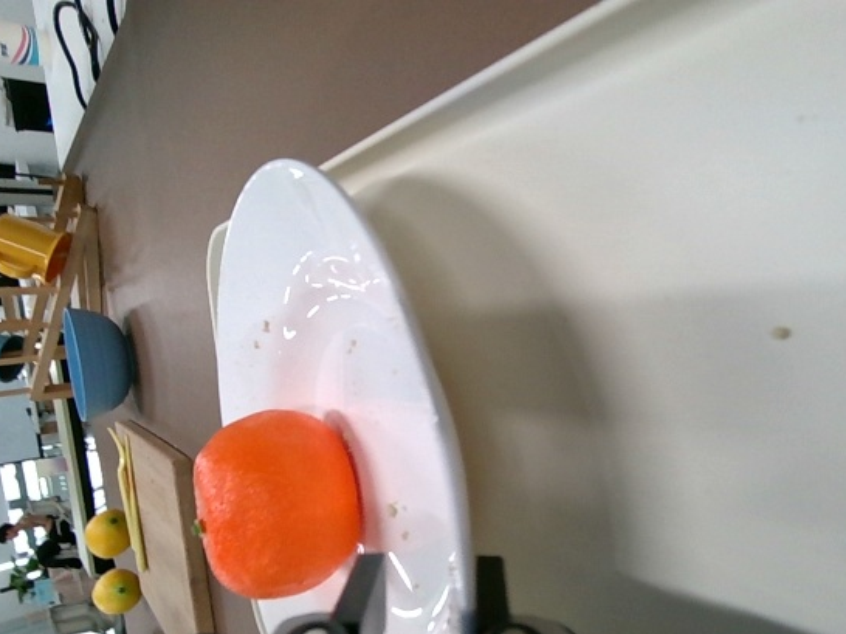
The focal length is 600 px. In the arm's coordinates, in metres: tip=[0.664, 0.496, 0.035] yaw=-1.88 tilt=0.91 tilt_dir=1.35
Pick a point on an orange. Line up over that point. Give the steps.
Orange: pixel (278, 504)
Where the gripper would land: (518, 555)
Offset right in the picture ≈ -0.069 m
Offset up in the picture ≈ 0.007 m
Picture right, in the arm's axes = (cos(yaw), sin(yaw)) = (cos(-1.88), sin(-1.88)) = (-0.304, -0.953)
Picture up, in the arm's axes = (-sin(yaw), cos(yaw)) = (0.953, -0.304)
Move = offset right * picture right + offset up * picture up = -0.069 * (-0.304, -0.953) + 0.007 * (0.953, -0.304) = (0.028, 0.064) m
Target = tip + move = (0.664, 0.496) + (0.028, 0.064) = (0.692, 0.560) m
Distance to move = sqrt(0.028^2 + 0.064^2) = 0.070 m
Lined up to begin with (within 0.02 m)? 0.070 >= 0.02, so no
